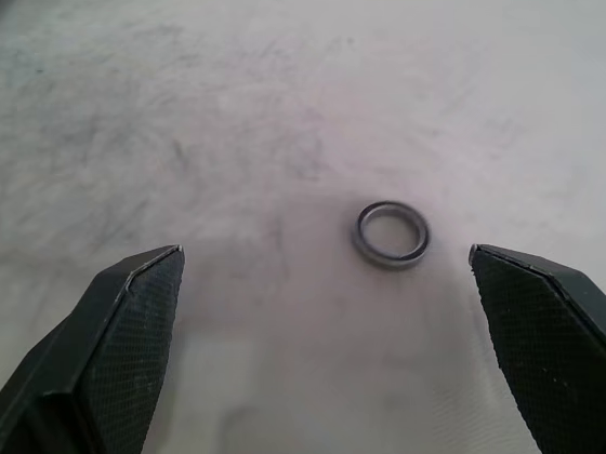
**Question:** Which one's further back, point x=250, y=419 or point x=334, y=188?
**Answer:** point x=334, y=188

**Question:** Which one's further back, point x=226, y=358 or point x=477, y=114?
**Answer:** point x=477, y=114

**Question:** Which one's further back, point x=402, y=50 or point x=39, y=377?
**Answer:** point x=402, y=50

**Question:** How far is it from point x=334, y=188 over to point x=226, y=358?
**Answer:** 2.3 inches

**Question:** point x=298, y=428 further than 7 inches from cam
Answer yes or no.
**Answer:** no

